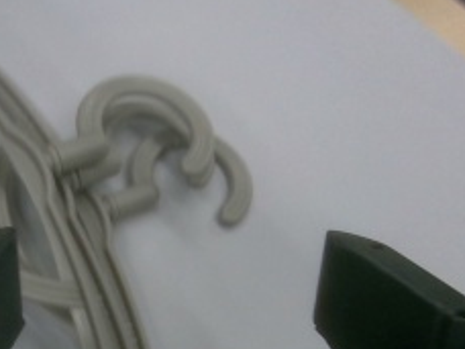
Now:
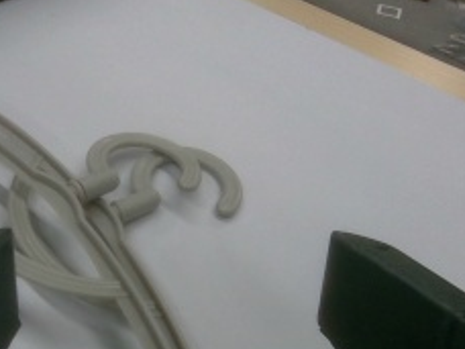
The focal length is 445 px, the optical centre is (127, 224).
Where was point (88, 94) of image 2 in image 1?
[98, 42]
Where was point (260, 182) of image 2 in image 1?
[274, 185]
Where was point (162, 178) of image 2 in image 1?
[164, 171]
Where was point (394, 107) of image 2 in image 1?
[446, 105]
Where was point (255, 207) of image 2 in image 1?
[263, 216]
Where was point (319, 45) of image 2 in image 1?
[378, 9]
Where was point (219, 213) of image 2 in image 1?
[222, 219]
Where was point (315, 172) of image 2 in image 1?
[337, 179]
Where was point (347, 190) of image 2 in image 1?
[368, 208]
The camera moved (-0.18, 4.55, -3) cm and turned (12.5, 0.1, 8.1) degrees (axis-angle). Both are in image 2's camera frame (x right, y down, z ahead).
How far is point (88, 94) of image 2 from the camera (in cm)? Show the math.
Match in image 1: (98, 42)
Lens distortion: small
Corrected for the turn = (98, 42) rotated by (-12.5, -0.1, -8.1) degrees = (82, 153)
Shift in y = 153 - 94 = 59 px
Pixels from centre = 153 - 224 = -71 px
Depth = (focal length × move down - pixels from centre × move ahead) / shift = (445 × 4.55 - (-71) × (-3)) / 59 = (2024.75 - 213) / 59 = 1811.75 / 59 = 30.7 cm
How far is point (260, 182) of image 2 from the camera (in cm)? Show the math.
Match in image 1: (274, 185)
Lens distortion: small
Corrected for the turn = (274, 185) rotated by (-12.5, -0.1, -8.1) degrees = (273, 262)
Shift in y = 262 - 182 = 80 px
Pixels from centre = 262 - 224 = 38 px
Depth = (focal length × move down - pixels from centre × move ahead) / shift = (445 × 4.55 - 38 × (-3)) / 80 = (2024.75 - (-114)) / 80 = 2138.75 / 80 = 26.7 cm
